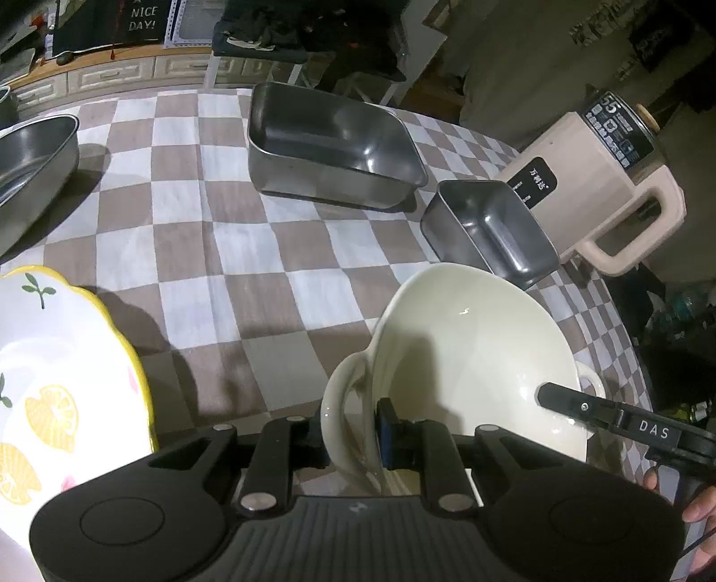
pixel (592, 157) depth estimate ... 24.8 cm.
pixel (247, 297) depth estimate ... 18.1 cm.
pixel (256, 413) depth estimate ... 16.0 cm.
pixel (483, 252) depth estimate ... 29.6 cm.
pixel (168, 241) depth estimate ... 17.1 cm.
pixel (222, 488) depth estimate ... 7.3 cm.
